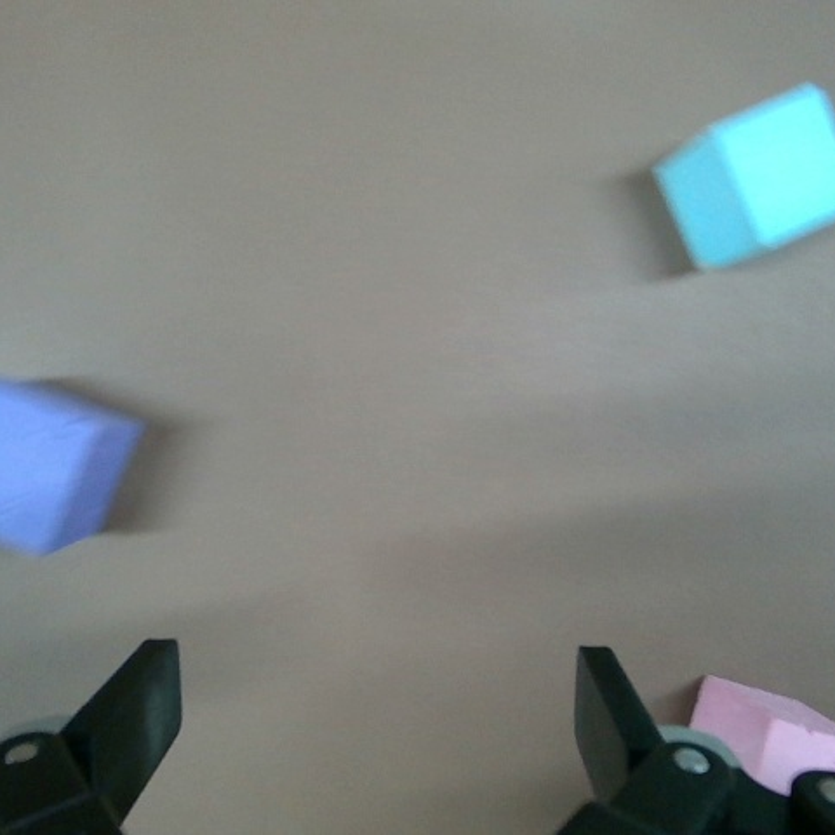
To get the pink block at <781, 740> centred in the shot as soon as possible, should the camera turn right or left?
right

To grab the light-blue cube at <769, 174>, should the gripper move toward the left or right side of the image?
right

